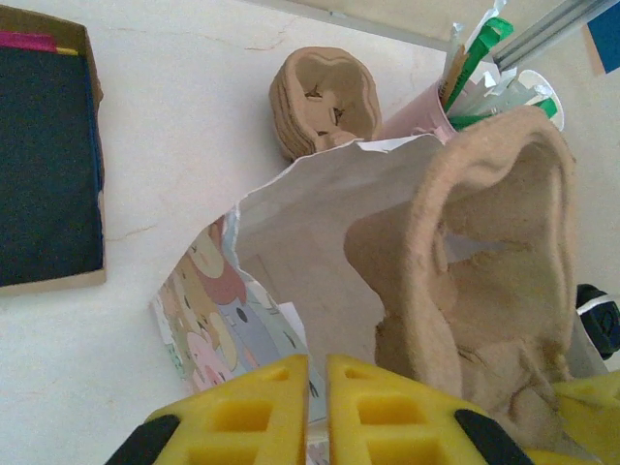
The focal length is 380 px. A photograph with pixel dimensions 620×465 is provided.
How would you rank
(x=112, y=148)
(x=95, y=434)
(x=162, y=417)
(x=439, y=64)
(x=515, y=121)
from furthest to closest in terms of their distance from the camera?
(x=439, y=64) → (x=112, y=148) → (x=95, y=434) → (x=515, y=121) → (x=162, y=417)

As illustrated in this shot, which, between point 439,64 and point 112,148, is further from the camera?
point 439,64

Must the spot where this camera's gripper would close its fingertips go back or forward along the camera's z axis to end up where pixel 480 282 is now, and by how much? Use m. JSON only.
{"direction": "forward", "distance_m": 0.065}

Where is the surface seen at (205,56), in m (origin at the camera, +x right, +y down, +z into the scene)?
(-0.116, -0.195, 0.421)

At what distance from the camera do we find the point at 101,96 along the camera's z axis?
0.31 meters

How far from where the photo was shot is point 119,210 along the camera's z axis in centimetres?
33.7

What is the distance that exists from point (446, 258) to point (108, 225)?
289mm

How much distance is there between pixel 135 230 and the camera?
339 mm

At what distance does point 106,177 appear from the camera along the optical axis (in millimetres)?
339

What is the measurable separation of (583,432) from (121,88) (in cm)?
42.1

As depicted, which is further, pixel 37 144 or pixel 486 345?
pixel 37 144

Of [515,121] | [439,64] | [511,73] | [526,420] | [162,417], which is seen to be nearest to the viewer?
[162,417]

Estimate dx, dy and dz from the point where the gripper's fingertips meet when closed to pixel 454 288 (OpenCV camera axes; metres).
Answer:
(0.060, -0.011, 0.069)

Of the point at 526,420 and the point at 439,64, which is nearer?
the point at 526,420

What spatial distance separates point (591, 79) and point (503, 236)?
0.69 m

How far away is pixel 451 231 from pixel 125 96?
34.4 centimetres

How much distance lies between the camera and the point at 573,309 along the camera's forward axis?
148 mm

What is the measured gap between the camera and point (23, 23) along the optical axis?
30.0cm

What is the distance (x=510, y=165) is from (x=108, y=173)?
13.19 inches

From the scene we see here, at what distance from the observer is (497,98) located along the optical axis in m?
0.35

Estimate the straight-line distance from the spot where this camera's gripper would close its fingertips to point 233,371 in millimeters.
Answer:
111

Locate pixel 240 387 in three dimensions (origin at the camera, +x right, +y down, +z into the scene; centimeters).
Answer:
(-1.4, 3.0, 7.4)

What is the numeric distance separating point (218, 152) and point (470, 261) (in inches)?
11.97

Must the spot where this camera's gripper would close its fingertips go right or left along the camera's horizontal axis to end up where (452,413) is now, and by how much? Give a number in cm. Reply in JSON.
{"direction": "right", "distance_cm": 2.2}

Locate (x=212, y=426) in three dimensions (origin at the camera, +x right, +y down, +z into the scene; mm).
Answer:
(-17, 33, 64)

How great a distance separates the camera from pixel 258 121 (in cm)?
43.1

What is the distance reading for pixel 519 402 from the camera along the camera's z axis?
133mm
